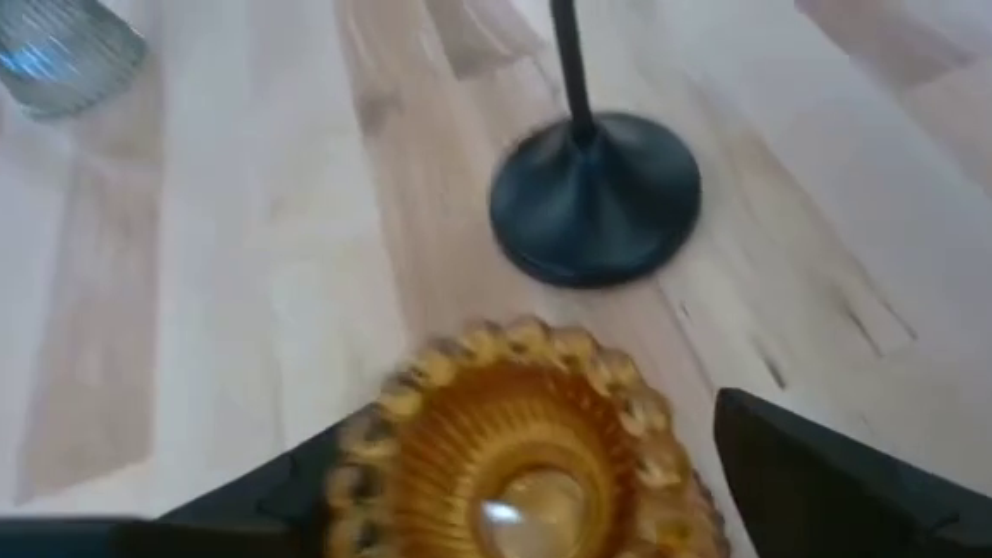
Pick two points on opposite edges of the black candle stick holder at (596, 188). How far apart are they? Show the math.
Actual span: about 5.5 cm
Edges: (534, 133), (700, 186)
Span in pixels = sqrt((700 - 534)^2 + (186 - 133)^2) = 174 px
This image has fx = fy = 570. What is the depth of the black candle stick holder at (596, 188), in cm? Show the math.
Depth = focal length * actual span / span in pixels = 570 * 5.5 / 174 = 18.0 cm
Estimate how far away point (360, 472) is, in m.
0.073
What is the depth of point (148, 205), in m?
0.227
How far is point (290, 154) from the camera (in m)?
0.226
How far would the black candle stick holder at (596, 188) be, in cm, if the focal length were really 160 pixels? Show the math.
Depth = focal length * actual span / span in pixels = 160 * 5.5 / 174 = 5.1 cm
